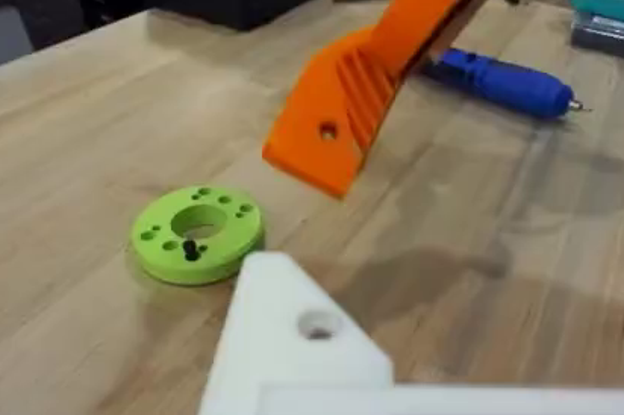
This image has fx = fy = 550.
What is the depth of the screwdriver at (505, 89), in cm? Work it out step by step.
Real span: about 4.3 cm
Opposite edges: (500, 105), (513, 66)
Apparent span = sqrt((513 - 500)^2 + (105 - 66)^2) = 41 px
Depth = focal length * real span / apparent span = 550 * 4.3 / 41 = 57.7 cm
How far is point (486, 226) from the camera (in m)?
0.447
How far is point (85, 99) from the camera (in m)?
0.546
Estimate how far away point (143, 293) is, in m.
0.361
